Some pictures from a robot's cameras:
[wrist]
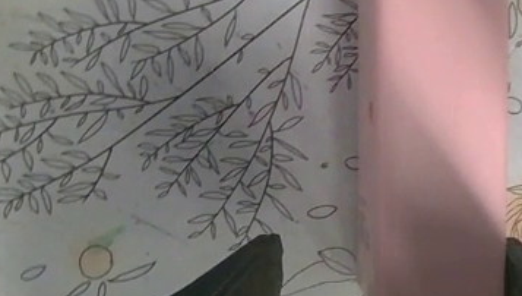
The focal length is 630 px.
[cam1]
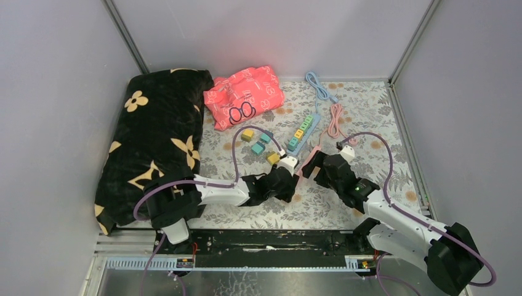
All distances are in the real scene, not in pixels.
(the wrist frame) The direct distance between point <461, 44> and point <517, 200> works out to sixty-one millimetres.
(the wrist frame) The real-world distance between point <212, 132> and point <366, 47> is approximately forty-nine millimetres.
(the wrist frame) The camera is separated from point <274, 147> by one hundred sixty-four millimetres.
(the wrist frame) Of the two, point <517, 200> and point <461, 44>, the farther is point <517, 200>.
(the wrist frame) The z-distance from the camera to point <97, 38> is one hundred sixty-five millimetres.
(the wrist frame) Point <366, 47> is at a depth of one hundred thirty-five millimetres.
